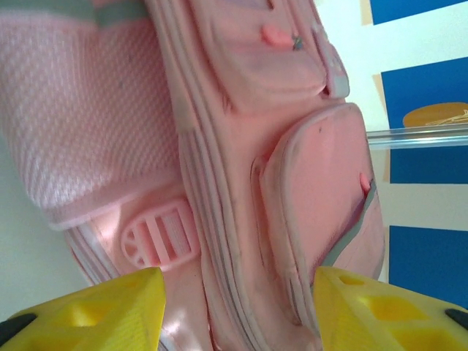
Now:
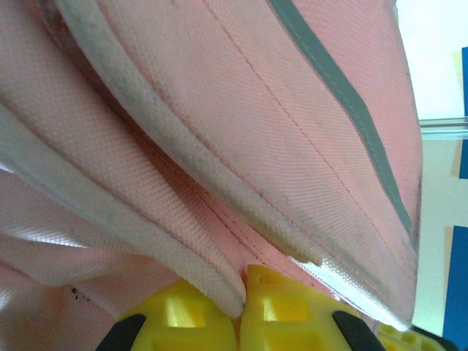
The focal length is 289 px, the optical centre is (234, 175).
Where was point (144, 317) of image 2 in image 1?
on the gripper
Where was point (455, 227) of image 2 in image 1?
[390, 227]
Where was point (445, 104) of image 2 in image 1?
[374, 118]
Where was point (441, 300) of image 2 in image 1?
hidden
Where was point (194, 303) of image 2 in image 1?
moved
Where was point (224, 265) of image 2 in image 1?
moved
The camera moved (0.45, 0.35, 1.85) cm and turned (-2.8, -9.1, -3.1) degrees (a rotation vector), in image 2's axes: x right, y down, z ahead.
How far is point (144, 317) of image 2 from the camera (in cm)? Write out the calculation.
Match in image 1: it moves with the camera, so can't triangulate
Depth by eye ≈ 6.3 cm
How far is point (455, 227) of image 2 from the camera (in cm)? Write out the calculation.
Match in image 1: (390, 227)
Lens distortion: small
Without the rotation = (390, 227) rotated by (2.8, 9.1, 3.1) degrees = (450, 228)
Parallax in x = 450 − 455 = -5 px, too small to triangulate
Depth by eye ≈ 63.7 cm
